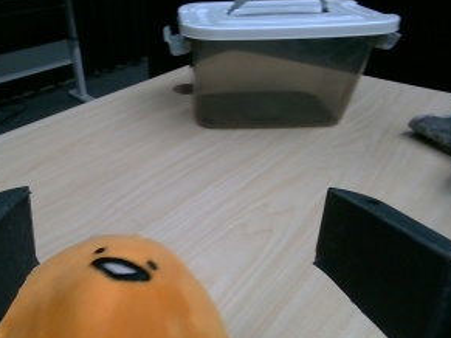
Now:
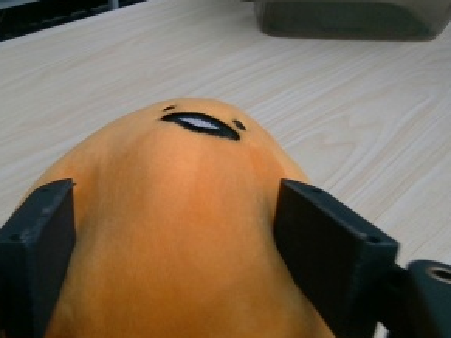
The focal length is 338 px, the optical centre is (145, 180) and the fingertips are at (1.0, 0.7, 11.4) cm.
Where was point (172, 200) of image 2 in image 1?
out of view
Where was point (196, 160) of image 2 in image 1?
[112, 308]
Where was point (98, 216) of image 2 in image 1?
out of view
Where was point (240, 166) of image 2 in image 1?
[148, 305]
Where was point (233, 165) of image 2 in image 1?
[142, 305]
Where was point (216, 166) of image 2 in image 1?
[128, 310]
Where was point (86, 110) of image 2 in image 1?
[41, 215]
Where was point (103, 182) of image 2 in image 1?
[42, 317]
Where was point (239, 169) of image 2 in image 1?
[147, 308]
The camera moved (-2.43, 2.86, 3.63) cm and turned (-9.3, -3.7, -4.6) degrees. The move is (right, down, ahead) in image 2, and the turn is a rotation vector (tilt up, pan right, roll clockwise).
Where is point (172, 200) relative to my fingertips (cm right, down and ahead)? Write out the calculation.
Match in image 1: out of view, so can't triangulate
Depth ≈ 9.2 cm
Right of the camera = (x − centre x) × depth / focal length = (172 − 145) × 9.2 / 338 = 0.7 cm
Down from the camera = (y − centre y) × depth / focal length = (200 − 180) × 9.2 / 338 = 0.5 cm
Offset = (right, down, depth) − fingertips = (0.7, 0.5, 9.2) − (1.0, 0.7, 11.4) = (-0.3, -0.2, -2.2) cm
Between the fingers? yes
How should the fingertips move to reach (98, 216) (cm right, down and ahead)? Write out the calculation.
Match in image 1: out of view, so can't triangulate
Depth ≈ 9.9 cm
Right of the camera = (x − centre x) × depth / focal length = (98 − 145) × 9.9 / 338 = -1.4 cm
Down from the camera = (y − centre y) × depth / focal length = (216 − 180) × 9.9 / 338 = 1.1 cm
Offset = (right, down, depth) − fingertips = (-1.4, 1.1, 9.9) − (1.0, 0.7, 11.4) = (-2.4, 0.4, -1.5) cm
Between the fingers? maybe
